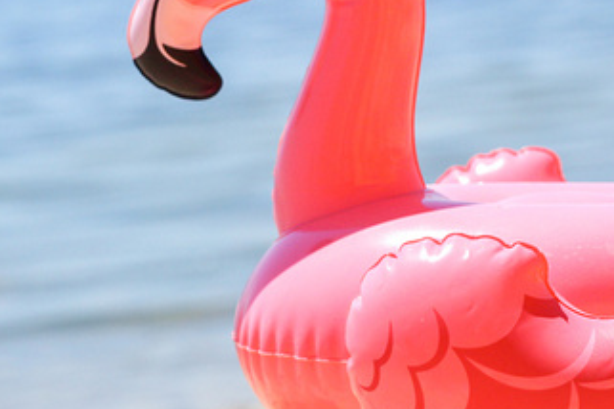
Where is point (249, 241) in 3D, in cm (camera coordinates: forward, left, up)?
(717, 27, -18)

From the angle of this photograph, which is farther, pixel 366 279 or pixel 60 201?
pixel 60 201

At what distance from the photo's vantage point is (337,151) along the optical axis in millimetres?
2637

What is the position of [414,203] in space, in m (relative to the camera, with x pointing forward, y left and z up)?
(2.55, -0.18, 0.00)

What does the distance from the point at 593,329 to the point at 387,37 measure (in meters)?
0.76

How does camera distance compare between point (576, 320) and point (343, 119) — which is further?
point (343, 119)

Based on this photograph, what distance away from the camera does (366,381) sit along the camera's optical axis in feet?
6.92

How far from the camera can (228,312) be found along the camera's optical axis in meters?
6.49

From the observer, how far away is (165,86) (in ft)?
8.72

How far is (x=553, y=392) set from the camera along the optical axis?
6.73ft

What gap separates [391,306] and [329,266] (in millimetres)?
342

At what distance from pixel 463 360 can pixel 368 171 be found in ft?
2.15

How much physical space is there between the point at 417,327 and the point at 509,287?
0.14 m

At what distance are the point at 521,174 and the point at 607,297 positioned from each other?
786 millimetres

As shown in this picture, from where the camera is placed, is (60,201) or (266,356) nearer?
(266,356)

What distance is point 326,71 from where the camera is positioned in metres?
2.66

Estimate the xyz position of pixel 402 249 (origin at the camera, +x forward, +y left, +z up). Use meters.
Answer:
(2.14, -0.14, -0.06)

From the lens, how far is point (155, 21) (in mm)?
2613

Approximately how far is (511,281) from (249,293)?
2.11 feet

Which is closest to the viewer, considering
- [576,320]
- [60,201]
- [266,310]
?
[576,320]

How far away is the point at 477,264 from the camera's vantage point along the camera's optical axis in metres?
2.07

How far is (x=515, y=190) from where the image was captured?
8.71ft

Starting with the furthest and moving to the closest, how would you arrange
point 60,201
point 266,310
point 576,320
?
point 60,201, point 266,310, point 576,320
